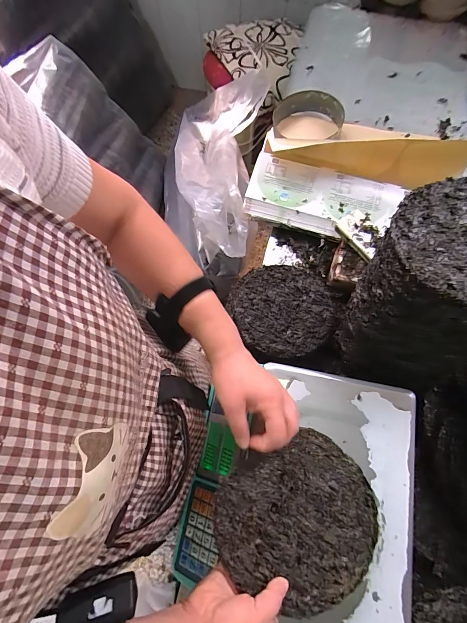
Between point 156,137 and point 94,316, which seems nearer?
point 94,316

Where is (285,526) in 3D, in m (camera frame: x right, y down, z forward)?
(0.064, 0.265, 0.408)

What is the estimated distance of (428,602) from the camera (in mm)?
525

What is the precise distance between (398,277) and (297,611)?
41.3cm

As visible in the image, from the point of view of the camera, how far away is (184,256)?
0.401m

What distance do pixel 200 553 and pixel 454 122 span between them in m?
1.130

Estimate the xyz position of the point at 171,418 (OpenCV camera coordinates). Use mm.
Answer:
(-73, 126, 389)

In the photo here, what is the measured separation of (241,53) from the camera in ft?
3.559

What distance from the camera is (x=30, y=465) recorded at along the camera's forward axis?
166 millimetres

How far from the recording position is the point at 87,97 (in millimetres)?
1138

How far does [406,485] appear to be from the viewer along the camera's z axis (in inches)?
17.88

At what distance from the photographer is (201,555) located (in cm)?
47.2

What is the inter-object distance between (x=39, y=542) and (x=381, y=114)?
108.4cm

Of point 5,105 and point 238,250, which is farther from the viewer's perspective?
point 238,250

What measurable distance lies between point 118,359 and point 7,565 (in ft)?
0.377

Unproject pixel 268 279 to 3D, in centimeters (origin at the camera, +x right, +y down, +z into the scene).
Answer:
(7.2, -6.5, 68.8)

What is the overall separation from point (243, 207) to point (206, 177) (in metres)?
0.391

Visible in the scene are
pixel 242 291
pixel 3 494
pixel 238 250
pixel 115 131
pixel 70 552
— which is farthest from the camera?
pixel 115 131

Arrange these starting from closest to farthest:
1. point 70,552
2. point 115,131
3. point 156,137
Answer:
point 70,552 < point 115,131 < point 156,137

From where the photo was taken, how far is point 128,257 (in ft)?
1.283

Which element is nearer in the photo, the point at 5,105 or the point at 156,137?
the point at 5,105

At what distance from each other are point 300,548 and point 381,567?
119 mm

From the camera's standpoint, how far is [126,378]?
0.755 feet
